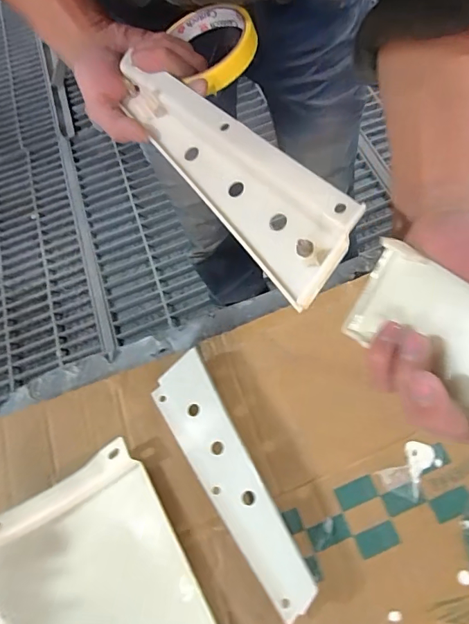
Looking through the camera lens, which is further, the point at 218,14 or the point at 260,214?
the point at 218,14

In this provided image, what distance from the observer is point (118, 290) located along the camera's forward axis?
50.46 inches

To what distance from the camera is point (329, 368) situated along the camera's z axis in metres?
0.479

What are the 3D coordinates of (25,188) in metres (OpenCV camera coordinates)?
(-0.682, -0.407, 1.465)

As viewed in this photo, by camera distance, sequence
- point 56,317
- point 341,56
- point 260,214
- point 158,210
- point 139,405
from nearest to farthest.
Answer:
point 260,214, point 139,405, point 341,56, point 56,317, point 158,210

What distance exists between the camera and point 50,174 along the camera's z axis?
4.912 ft

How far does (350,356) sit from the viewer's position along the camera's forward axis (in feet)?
1.574

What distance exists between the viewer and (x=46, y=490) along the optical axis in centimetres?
43.6

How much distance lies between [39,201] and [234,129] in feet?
4.350

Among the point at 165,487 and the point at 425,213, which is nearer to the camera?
the point at 425,213

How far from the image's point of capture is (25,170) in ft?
4.970

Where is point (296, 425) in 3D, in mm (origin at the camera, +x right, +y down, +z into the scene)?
(65, 118, 462)

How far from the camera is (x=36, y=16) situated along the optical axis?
36.4 centimetres

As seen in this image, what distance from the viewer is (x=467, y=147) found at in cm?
26.3

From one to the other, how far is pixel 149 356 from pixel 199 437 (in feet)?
0.417

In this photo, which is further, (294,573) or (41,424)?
(41,424)

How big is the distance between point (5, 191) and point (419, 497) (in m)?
1.530

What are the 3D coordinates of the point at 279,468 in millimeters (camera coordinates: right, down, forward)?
(46, 156, 447)

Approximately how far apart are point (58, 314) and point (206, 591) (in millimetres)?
1015

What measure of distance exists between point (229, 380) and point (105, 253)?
0.971 m

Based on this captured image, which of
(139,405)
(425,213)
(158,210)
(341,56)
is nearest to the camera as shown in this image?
(425,213)

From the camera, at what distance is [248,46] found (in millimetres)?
326

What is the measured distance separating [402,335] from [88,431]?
362mm
